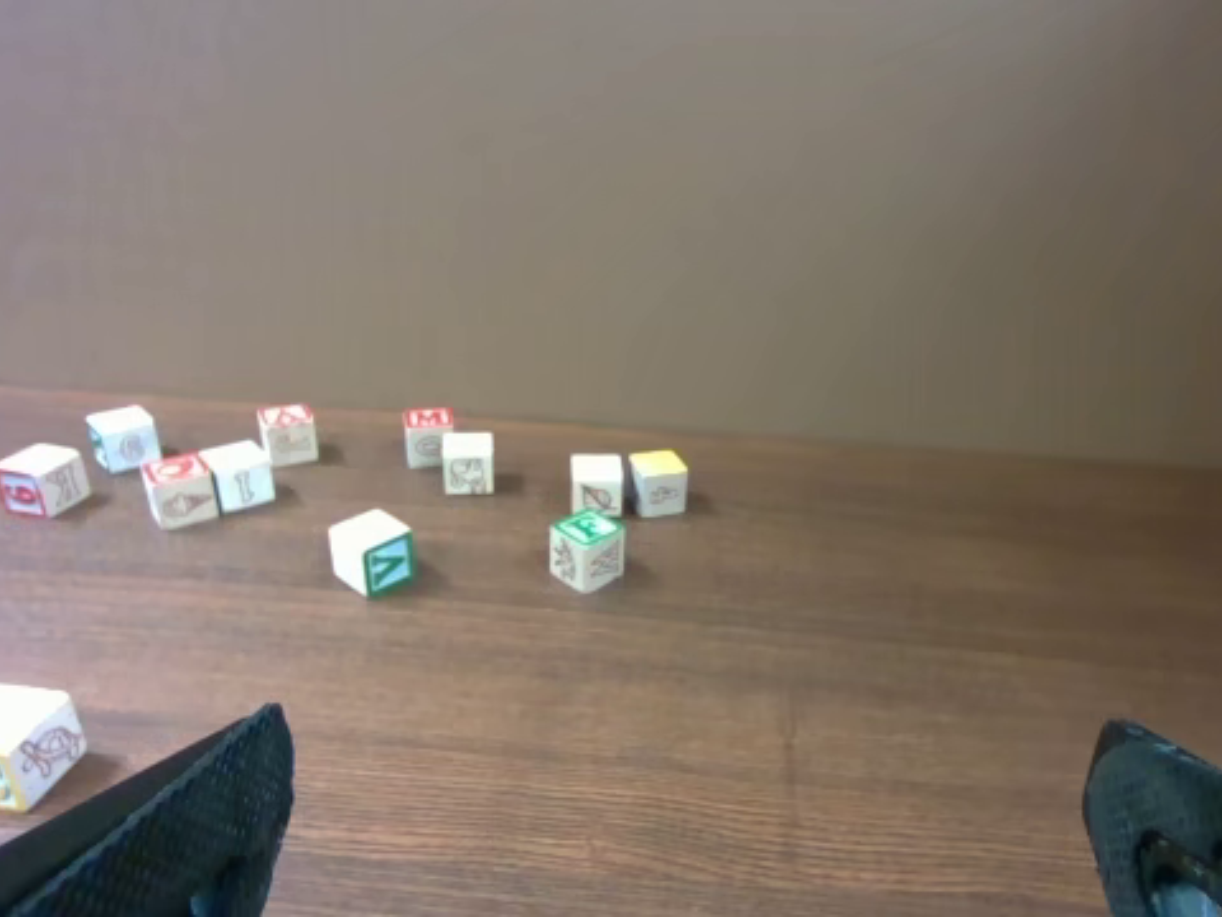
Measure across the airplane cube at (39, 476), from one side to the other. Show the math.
Real size ≈ 4.1 cm
Opposite edges: (25, 448), (57, 512)
Size in pixels = √((57 - 25)² + (512 - 448)²) = 72 px
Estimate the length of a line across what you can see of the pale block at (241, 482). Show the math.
Real size ≈ 3.9 cm
Opposite edges: (231, 444), (249, 508)
Size in pixels = √((249 - 231)² + (508 - 444)²) = 66 px
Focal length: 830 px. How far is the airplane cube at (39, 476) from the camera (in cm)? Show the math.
Distance = focal length · real size / size in pixels = 830 · 4.1 / 72 = 47.3 cm
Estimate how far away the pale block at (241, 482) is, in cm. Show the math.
Distance = focal length · real size / size in pixels = 830 · 3.9 / 66 = 49.0 cm
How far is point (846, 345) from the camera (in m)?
0.61
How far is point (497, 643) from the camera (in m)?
0.39
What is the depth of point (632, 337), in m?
0.61
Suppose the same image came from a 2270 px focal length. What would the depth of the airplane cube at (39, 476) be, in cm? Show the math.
Distance = focal length · real size / size in pixels = 2270 · 4.1 / 72 = 129.3 cm
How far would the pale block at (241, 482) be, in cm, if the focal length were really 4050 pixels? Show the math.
Distance = focal length · real size / size in pixels = 4050 · 3.9 / 66 = 239.3 cm
